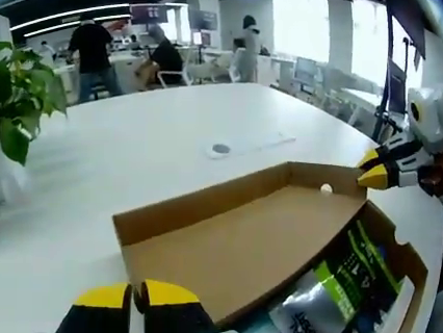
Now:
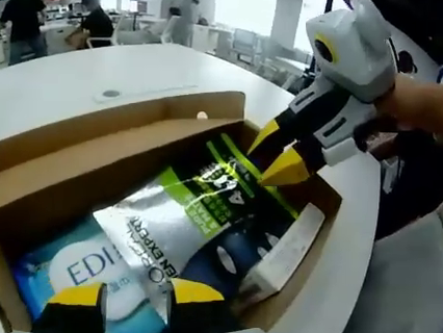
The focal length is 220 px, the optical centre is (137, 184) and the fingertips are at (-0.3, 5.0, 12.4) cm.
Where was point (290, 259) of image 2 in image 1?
[393, 329]
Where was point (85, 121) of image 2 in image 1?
[218, 192]
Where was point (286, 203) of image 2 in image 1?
[393, 280]
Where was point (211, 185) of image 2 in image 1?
[350, 274]
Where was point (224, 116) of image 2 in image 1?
[346, 191]
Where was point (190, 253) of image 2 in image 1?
out of view
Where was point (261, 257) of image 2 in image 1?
[375, 331]
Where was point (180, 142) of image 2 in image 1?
[333, 238]
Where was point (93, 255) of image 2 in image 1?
out of view
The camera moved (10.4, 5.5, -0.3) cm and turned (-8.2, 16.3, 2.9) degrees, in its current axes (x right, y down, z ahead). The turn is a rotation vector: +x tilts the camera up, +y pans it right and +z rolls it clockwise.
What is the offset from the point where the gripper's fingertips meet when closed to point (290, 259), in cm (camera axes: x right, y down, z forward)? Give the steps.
Match in image 1: (393, 329)
Lens distortion: too large to triangulate
Depth by eye ~ 13.6 cm
Right of the camera ~ 12.2 cm
Down from the camera ~ 6.0 cm
Offset = (right, down, depth) - fingertips = (12.2, 6.0, 13.6) - (-0.3, 5.0, 12.4) = (12.5, 1.0, 1.2) cm
Between the fingers? no
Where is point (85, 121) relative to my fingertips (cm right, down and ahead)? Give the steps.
Match in image 1: (218, 192)
Lens distortion: too large to triangulate
Depth by eye ~ 29.4 cm
Right of the camera ~ -7.2 cm
Down from the camera ~ -8.8 cm
Offset = (right, down, depth) - fingertips = (-7.2, -8.8, 29.4) - (-0.3, 5.0, 12.4) = (-6.9, -13.8, 17.0) cm
Between the fingers? no
